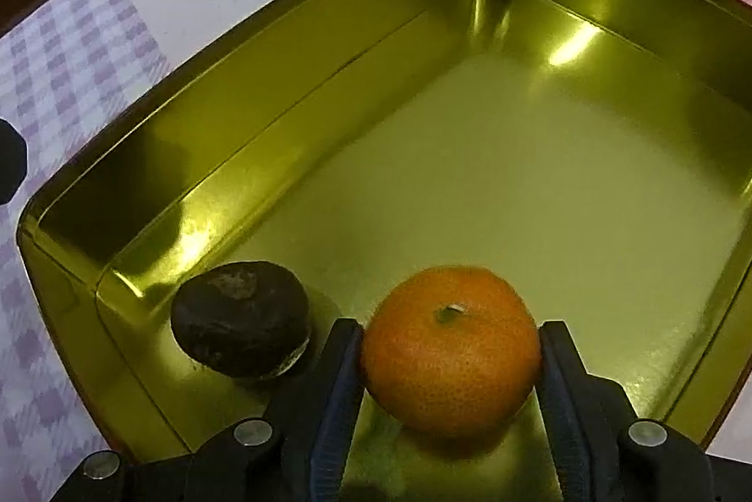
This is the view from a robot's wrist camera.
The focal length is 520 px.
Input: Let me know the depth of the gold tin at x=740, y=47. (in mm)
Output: 179 millimetres
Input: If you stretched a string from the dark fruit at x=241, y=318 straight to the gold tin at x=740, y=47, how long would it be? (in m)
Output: 0.200 metres
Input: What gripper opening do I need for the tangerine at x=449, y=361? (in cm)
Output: 3.8 centimetres
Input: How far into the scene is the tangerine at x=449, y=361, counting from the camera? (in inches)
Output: 4.0 inches
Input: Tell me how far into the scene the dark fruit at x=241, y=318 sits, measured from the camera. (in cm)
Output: 12.5 centimetres
